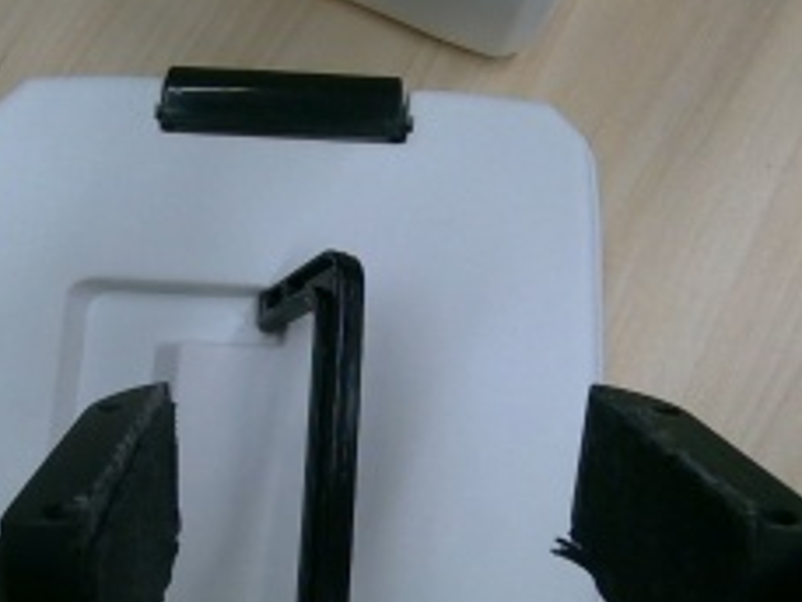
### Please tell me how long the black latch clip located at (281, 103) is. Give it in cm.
Approximately 6.7 cm.

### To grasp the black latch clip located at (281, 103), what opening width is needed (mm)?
Around 18 mm across.

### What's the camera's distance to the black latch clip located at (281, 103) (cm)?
About 20.8 cm.

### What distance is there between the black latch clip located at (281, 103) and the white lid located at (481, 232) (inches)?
Best guess: 2.6 in.

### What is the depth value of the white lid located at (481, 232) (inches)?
Roughly 7.9 in from the viewpoint.

